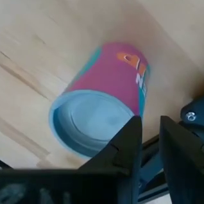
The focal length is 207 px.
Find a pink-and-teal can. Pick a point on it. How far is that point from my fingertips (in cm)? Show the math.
Where the fingertips would meet: at (152, 122), depth ≈ 10.9 cm
Pink-and-teal can: at (99, 98), depth ≈ 13.1 cm
Forward = object depth - fingertip depth = 13.1 - 10.9 = 2.2 cm
Right of the fingertips ≈ -3.1 cm
Down from the fingertips ≈ -1.1 cm
Distance = sqrt(forward^2 + right^2 + down^2) = sqrt(2.2^2 + (-3.1)^2 + (-1.1)^2) = 4.0 cm
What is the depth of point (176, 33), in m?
0.182
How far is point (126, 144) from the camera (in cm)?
6.9
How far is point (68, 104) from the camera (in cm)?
13.7
